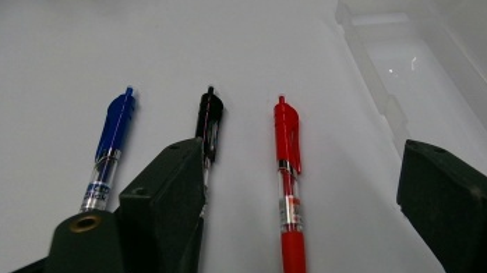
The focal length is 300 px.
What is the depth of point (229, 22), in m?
0.267
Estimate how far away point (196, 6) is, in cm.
28.0
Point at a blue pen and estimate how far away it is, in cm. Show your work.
Position in the image: (108, 151)
Endpoints: (98, 147), (120, 153)
Apparent size = √((120 - 98)² + (153 - 147)²) = 23 px
True size ≈ 1.3 cm
Distance = focal length · true size / apparent size = 300 · 1.3 / 23 = 17.0 cm
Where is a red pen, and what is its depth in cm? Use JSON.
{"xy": [288, 198], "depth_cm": 16.4}
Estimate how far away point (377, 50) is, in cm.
25.0
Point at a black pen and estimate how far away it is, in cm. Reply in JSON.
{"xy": [208, 126], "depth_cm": 19.3}
